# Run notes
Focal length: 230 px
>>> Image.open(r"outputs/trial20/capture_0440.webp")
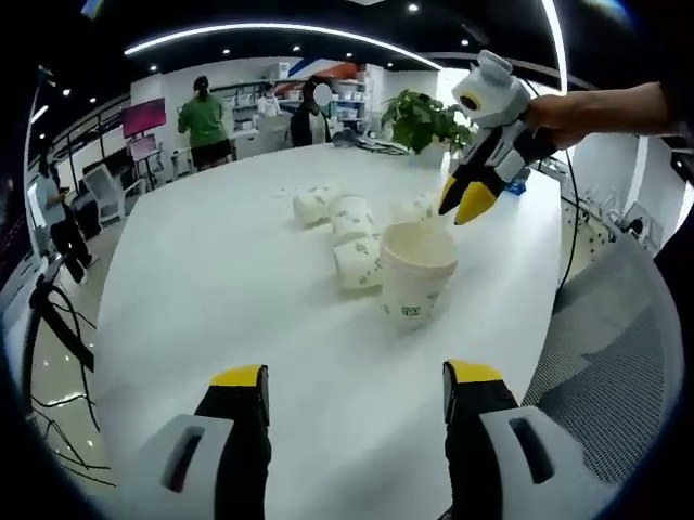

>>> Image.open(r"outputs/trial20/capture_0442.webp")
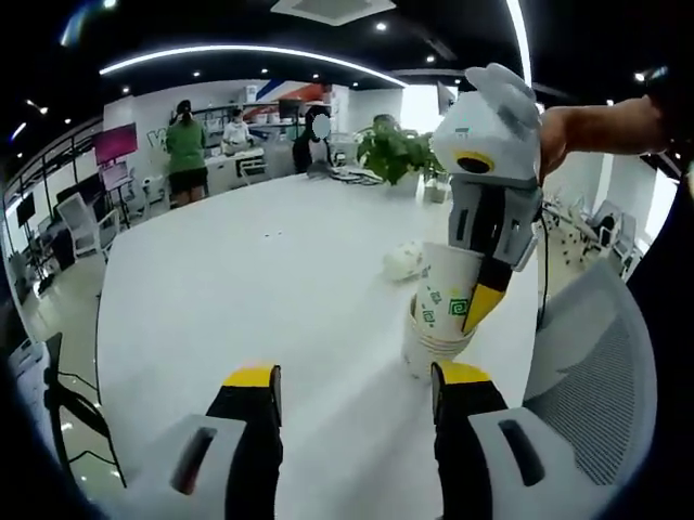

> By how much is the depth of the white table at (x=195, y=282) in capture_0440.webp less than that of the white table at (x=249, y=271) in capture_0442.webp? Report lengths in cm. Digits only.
14.0
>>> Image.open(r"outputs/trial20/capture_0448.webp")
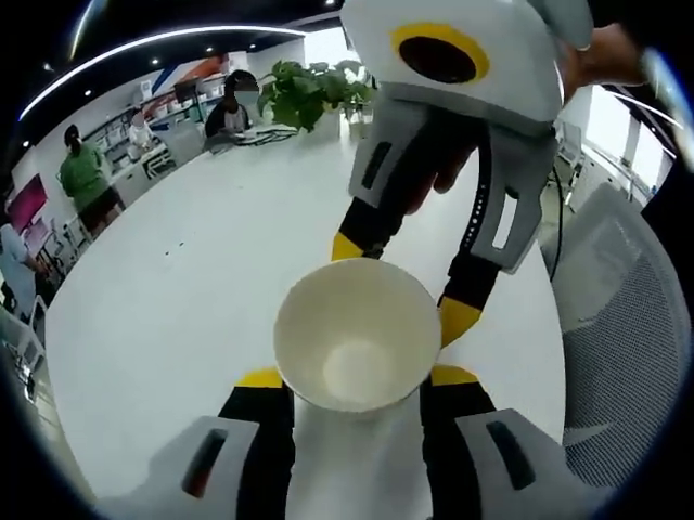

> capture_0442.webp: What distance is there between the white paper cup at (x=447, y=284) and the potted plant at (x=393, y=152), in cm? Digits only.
71.0
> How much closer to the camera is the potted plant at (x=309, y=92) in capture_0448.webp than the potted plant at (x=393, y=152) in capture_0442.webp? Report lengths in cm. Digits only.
25.1
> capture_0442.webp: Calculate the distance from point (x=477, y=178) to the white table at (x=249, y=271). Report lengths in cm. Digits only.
41.5
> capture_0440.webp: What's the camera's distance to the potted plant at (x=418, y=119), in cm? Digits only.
68.6
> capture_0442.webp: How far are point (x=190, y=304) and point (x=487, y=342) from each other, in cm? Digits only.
49.6
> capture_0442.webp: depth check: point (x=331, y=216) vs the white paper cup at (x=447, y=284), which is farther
point (x=331, y=216)
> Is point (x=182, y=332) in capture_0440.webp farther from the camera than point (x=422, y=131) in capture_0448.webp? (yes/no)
Yes.
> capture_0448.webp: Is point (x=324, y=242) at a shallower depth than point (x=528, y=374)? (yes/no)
No.
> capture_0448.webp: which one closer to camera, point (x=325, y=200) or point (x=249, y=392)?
point (x=249, y=392)
